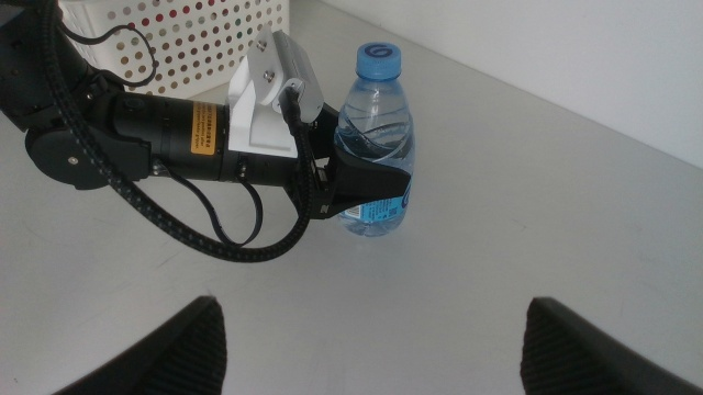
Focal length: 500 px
1. What is the Euclidean distance from the gripper fingertips to the blue label at (x=379, y=212)? Reply in plain English.
Distance is 31.4 centimeters.
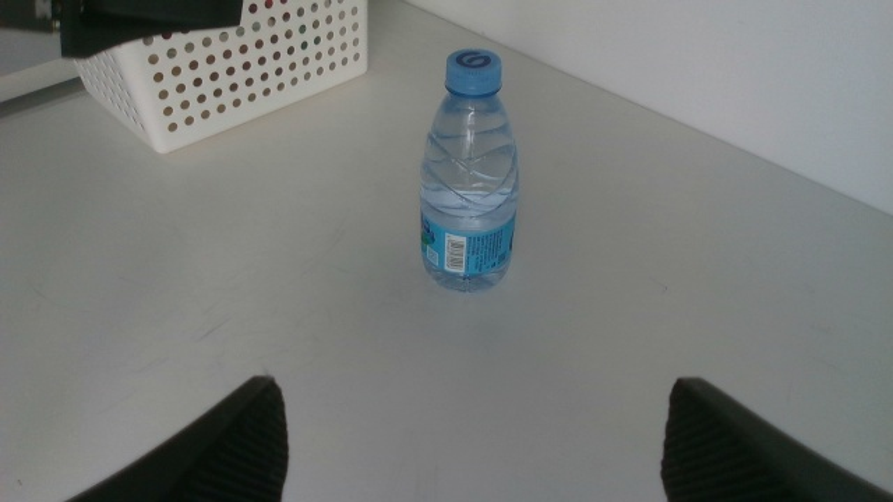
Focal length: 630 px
2. What is the Euclidean distance from the gripper fingertips to the bottle? Reply in plain English.
Distance is 28.1 centimeters.
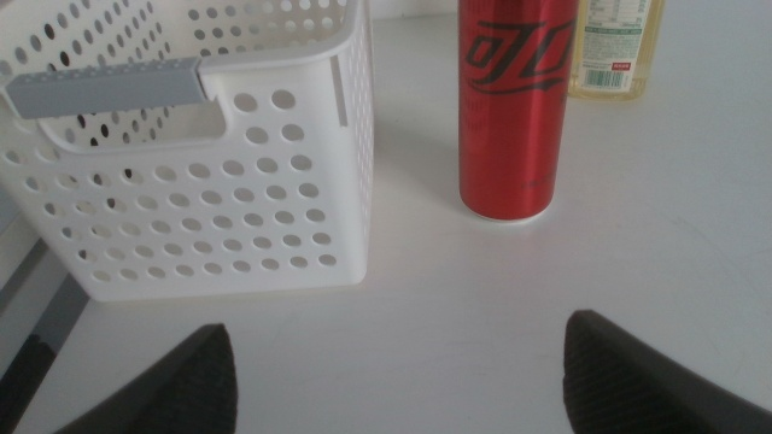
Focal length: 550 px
3. What is the Euclidean distance from the gripper fingertips to the grey-lined slot handle? Reply in plain English.
Distance is 16.1 centimeters.
